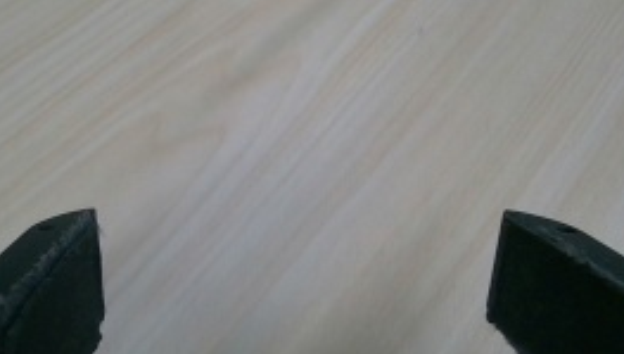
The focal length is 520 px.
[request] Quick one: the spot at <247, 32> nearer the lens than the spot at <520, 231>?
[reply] No
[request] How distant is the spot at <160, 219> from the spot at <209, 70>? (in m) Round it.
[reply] 0.06
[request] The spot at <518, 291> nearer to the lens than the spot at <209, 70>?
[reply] Yes
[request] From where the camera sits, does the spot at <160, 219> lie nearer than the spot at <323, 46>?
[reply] Yes
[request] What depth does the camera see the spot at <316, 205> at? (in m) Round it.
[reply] 0.16
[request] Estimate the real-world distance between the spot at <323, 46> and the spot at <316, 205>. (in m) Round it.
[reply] 0.07
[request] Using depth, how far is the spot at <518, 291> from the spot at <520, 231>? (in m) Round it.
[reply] 0.01
